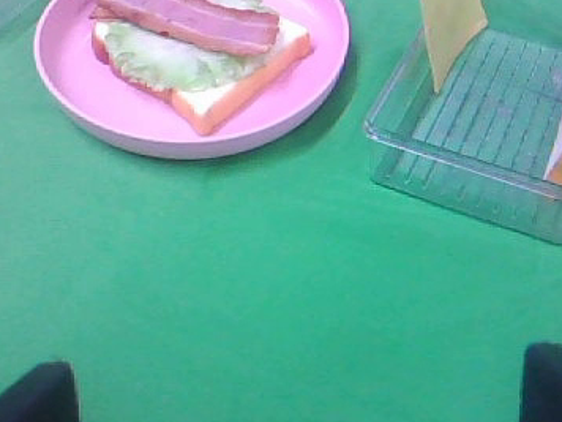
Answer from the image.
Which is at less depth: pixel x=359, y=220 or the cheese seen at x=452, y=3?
Pixel x=359, y=220 is closer.
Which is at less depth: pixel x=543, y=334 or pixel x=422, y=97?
Pixel x=543, y=334 is closer.
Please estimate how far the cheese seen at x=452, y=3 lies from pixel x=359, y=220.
About 17.3 cm, straight-line.
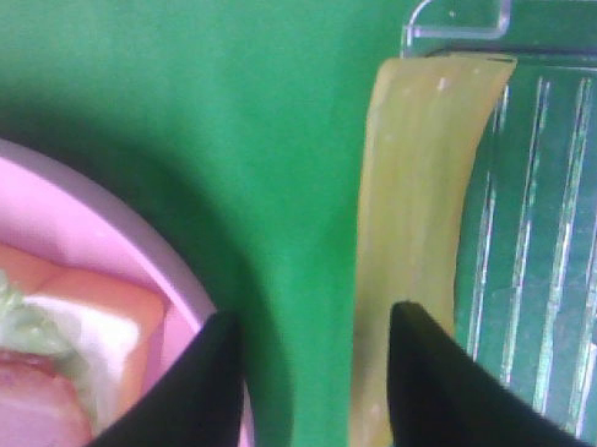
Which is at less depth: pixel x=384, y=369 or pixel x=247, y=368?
Pixel x=384, y=369 is closer.
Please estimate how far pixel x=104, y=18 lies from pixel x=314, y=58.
About 7.0 cm, straight-line.
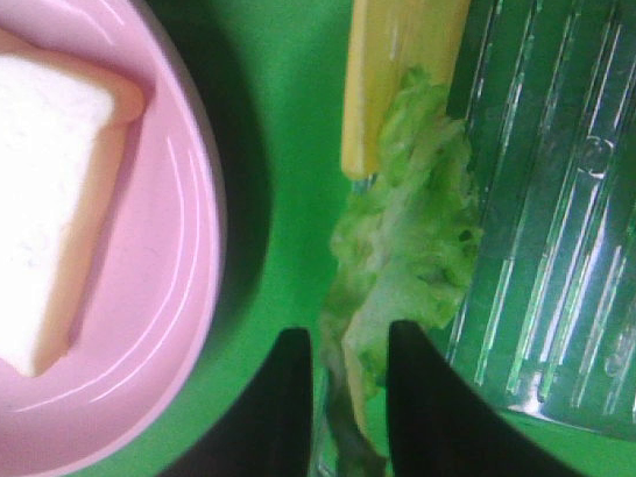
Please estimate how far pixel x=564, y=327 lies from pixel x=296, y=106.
About 11.6 cm, straight-line.
